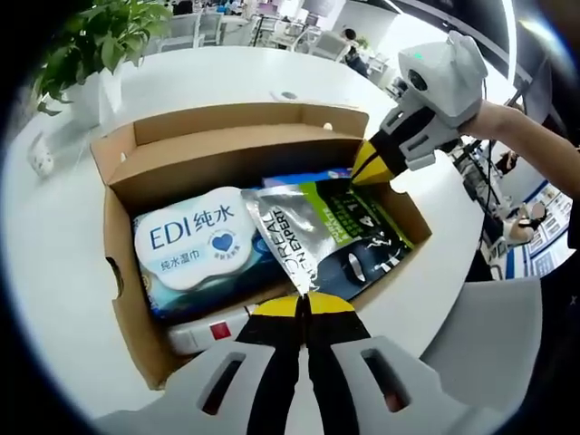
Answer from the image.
For the point at (244, 232) versus the point at (451, 267), the deeper object is the point at (451, 267).
The image puts the point at (276, 335) at a depth of 6.6 cm.
Between the point at (240, 170) and the point at (204, 71), the one more in the foreground is the point at (240, 170).
In the real scene, the point at (240, 170) and the point at (394, 257) are separated by 17.5 cm, point to point.
The range from the camera to the point at (249, 158) is 17.1 cm.
The direct distance between the point at (451, 267) and the point at (276, 335) works out to 41.6 cm.
The camera is separated from the point at (394, 257) by 17.4 cm.
